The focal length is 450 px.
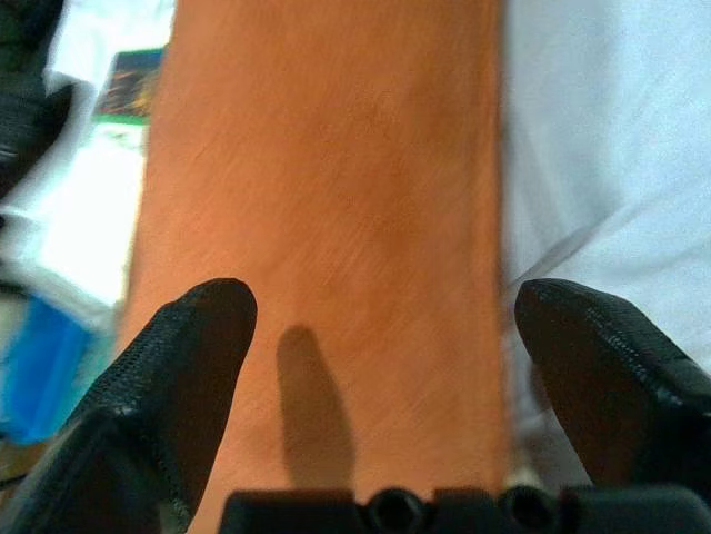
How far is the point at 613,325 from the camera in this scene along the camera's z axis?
0.07 m

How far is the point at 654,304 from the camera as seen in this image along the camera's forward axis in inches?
5.38

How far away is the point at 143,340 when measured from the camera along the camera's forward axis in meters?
0.07

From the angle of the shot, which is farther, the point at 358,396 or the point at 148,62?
the point at 148,62

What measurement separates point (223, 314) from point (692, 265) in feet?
0.45

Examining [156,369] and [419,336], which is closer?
[156,369]

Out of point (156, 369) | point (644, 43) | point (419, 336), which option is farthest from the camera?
point (644, 43)

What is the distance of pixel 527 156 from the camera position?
0.618 feet

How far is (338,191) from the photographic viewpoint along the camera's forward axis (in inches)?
5.75

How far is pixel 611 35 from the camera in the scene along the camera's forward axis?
0.594ft

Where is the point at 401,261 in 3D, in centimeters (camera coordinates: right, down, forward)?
(1.4, -0.1, 13.9)

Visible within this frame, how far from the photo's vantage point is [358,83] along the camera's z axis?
0.493 feet

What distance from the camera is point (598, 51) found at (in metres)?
0.18

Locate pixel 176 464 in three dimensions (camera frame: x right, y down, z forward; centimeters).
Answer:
(-2.7, 2.9, 6.6)

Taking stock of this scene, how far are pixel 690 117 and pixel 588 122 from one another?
0.110 feet

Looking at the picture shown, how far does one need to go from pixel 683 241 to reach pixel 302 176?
4.88 inches

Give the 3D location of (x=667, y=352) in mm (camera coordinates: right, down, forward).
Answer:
(47, 13, 68)

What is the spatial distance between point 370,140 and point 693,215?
107 mm

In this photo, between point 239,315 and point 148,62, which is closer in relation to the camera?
point 239,315

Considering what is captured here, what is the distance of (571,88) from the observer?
0.19m

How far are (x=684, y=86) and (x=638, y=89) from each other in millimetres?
15

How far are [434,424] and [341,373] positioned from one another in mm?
31

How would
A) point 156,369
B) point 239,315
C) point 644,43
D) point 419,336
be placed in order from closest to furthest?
point 156,369
point 239,315
point 419,336
point 644,43
